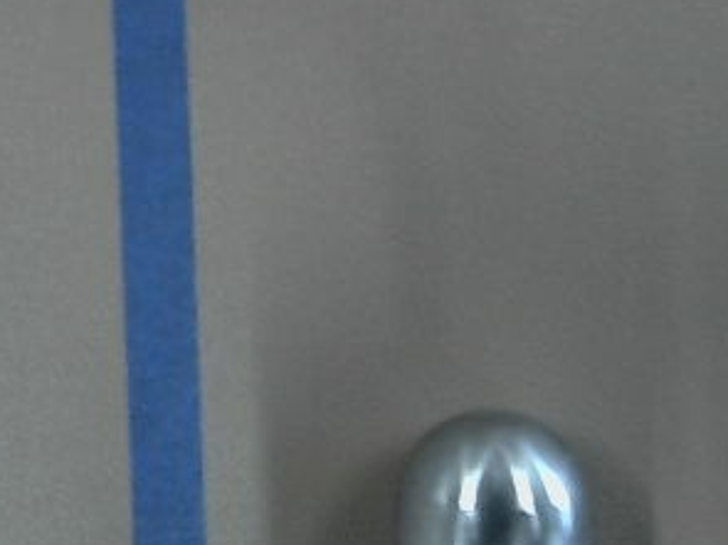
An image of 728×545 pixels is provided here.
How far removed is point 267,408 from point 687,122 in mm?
68

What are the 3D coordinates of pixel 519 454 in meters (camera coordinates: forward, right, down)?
(0.153, 0.020, 0.024)

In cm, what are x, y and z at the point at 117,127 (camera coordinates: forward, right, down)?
(15.4, -3.3, -2.0)

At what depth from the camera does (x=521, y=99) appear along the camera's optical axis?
152 millimetres

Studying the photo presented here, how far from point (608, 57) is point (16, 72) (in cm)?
7.9

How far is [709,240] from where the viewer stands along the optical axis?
0.504 feet

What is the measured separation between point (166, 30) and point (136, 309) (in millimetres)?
38

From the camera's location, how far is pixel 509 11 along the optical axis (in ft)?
0.494

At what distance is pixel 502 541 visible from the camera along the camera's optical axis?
15.1 cm

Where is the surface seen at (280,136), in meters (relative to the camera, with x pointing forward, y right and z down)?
(0.153, -0.011, -0.018)

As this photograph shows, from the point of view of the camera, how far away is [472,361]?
156 millimetres

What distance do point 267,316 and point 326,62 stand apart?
3.5 centimetres

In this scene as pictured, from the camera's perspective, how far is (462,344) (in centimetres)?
15.6

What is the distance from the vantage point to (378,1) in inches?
5.93

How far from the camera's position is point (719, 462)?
0.516 feet

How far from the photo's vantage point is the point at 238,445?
0.520ft

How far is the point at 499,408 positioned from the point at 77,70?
0.239 ft

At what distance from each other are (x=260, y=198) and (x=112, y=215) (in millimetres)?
20
